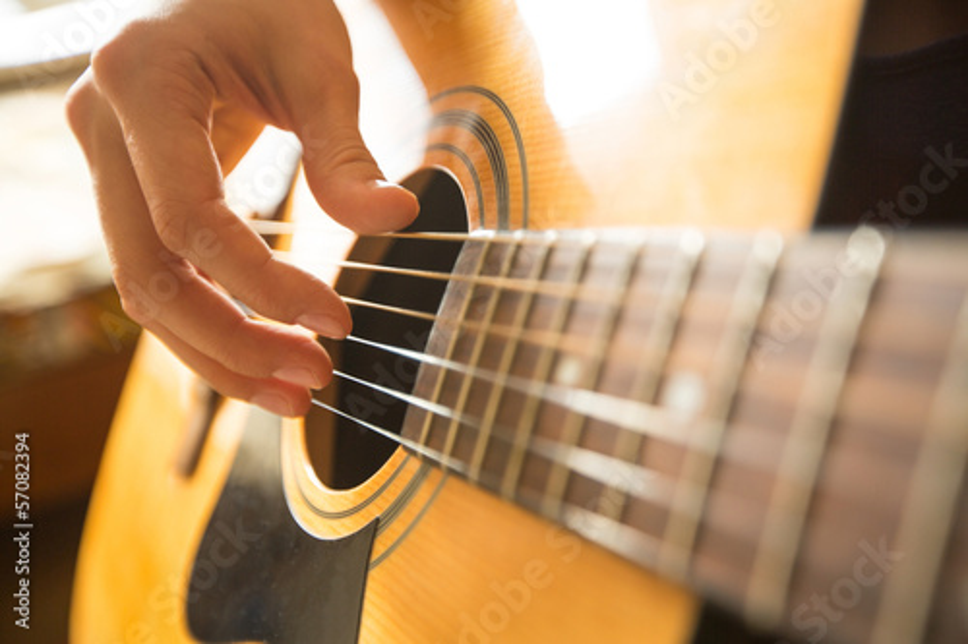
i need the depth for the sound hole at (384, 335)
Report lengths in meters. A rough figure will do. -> 0.24 meters.
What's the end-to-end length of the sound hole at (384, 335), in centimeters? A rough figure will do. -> 9 centimeters.
